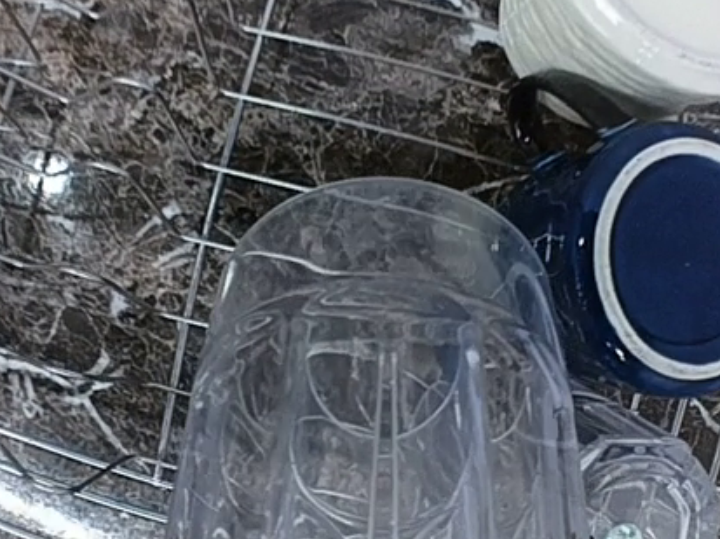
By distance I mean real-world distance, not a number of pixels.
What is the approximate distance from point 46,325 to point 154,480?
0.286ft

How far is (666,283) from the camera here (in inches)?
5.98

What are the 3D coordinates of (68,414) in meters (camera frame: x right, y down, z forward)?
(-0.136, 0.067, 0.250)

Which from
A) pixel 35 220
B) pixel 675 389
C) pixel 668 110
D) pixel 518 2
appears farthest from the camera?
pixel 35 220

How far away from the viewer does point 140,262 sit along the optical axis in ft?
0.833

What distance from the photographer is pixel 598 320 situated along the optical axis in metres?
0.151

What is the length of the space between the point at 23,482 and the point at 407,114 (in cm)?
25.4

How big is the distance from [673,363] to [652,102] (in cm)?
8.4

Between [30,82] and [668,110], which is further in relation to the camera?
[30,82]

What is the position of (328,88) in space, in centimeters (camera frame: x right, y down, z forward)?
(-1.4, -8.1, 26.0)

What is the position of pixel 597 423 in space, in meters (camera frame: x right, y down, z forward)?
(0.068, 0.044, 0.160)

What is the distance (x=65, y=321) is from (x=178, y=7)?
156mm

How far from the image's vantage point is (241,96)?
25.8 cm

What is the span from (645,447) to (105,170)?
242 millimetres

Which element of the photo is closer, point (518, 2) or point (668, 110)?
point (668, 110)

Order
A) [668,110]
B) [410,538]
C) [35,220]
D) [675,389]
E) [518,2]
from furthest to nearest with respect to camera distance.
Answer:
1. [35,220]
2. [518,2]
3. [668,110]
4. [675,389]
5. [410,538]

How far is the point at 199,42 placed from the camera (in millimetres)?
257

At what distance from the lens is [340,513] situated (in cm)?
7.2

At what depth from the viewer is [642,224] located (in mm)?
152

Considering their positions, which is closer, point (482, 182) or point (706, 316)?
point (706, 316)

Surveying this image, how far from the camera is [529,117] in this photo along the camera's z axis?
0.225 meters

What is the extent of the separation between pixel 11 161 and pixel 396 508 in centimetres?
26.2

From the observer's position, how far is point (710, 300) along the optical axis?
0.152m
